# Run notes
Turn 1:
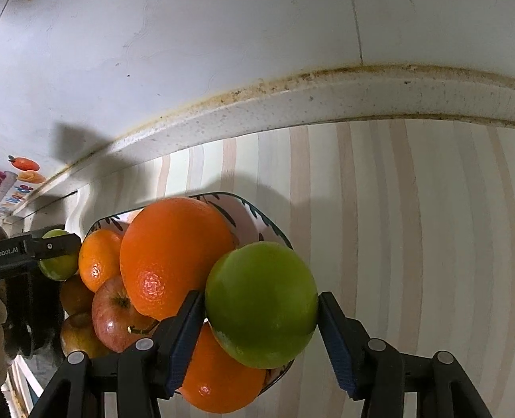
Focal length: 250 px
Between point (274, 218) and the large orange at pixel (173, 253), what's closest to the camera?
The large orange at pixel (173, 253)

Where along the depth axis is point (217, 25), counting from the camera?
0.118 m

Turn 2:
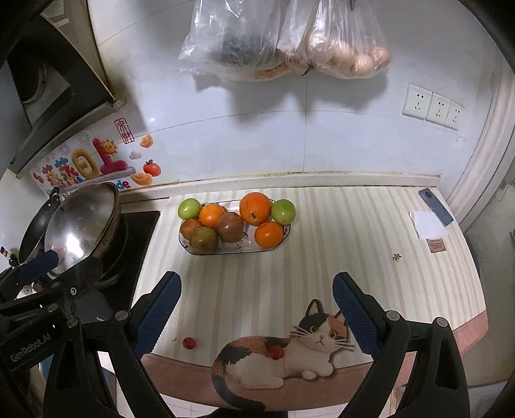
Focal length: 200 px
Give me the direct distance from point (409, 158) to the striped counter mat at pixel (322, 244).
0.407 m

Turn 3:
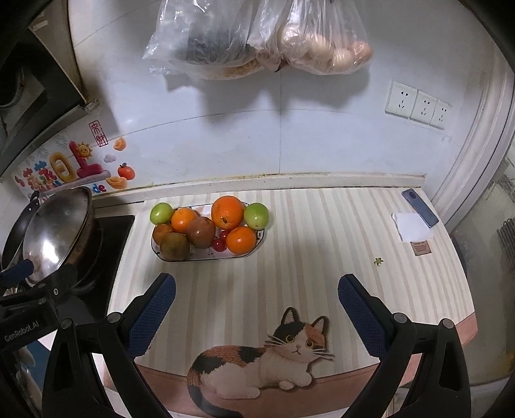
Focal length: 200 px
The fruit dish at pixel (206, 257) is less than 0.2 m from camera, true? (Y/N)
N

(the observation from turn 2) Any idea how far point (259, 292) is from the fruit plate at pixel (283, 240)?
0.135 m

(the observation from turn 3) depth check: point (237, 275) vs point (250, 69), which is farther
Point (237, 275)

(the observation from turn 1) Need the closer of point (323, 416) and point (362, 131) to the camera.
Point (323, 416)

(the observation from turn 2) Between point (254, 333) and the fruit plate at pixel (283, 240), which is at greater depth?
The fruit plate at pixel (283, 240)

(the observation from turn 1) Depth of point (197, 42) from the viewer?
0.130 m

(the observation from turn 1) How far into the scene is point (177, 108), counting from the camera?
0.200 m

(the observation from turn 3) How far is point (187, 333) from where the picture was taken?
0.334 m

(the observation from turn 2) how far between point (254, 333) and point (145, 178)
0.553 m

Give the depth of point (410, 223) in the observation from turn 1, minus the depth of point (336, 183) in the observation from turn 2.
-0.409 m

